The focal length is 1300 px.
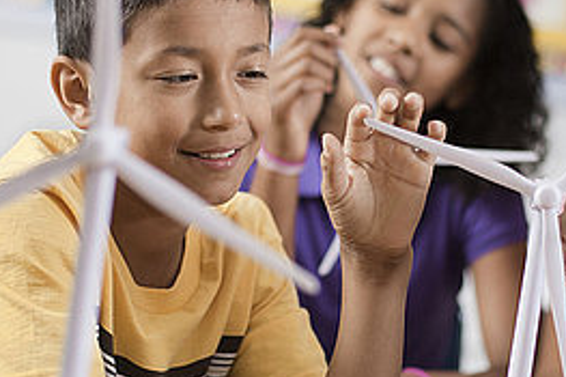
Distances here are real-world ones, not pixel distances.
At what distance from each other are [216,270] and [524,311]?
0.49 meters

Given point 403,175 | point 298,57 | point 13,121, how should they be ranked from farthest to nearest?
point 13,121
point 298,57
point 403,175

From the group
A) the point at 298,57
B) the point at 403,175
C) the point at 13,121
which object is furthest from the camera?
the point at 13,121

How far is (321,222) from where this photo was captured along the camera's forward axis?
235 cm

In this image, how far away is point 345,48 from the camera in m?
2.41

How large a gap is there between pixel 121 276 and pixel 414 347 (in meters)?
1.00

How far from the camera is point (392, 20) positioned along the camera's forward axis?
235cm

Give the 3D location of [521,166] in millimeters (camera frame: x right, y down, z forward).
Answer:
(494, -45, 2675)

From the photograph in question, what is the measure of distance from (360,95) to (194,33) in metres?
0.85

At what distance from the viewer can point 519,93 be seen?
2.54 metres

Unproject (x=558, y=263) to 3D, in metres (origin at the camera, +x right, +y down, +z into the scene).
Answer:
(0.26, 0.07, 1.20)

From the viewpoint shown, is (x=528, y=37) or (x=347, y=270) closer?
(x=347, y=270)

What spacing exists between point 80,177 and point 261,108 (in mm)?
227

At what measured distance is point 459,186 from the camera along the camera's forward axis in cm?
239

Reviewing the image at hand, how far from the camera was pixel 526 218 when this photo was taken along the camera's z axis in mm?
2497

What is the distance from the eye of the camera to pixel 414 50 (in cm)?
233

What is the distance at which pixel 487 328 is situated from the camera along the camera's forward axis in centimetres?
229

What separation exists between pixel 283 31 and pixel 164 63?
8.39ft

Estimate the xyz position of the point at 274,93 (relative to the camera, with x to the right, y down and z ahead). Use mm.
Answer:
(-14, -158, 2198)

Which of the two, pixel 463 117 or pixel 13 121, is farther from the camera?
pixel 13 121

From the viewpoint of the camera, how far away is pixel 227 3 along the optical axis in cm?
145

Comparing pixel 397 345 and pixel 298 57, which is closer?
pixel 397 345

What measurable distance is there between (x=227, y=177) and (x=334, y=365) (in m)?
0.25
